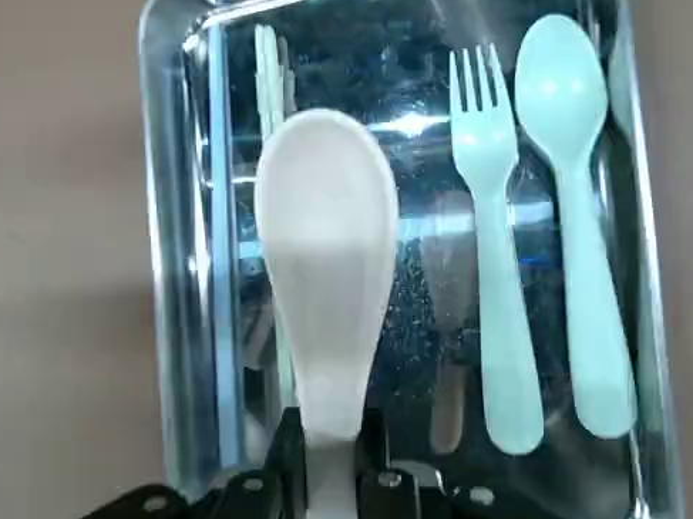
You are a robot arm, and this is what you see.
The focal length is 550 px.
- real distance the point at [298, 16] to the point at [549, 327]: 17.4 centimeters
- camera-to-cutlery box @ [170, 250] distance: 25.3 centimeters
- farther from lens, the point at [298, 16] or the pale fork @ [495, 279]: the point at [298, 16]
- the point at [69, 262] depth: 29.8 centimeters
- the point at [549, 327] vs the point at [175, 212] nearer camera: the point at [549, 327]
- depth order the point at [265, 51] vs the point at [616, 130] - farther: the point at [265, 51]
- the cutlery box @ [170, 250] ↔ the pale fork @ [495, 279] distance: 14.4 centimeters
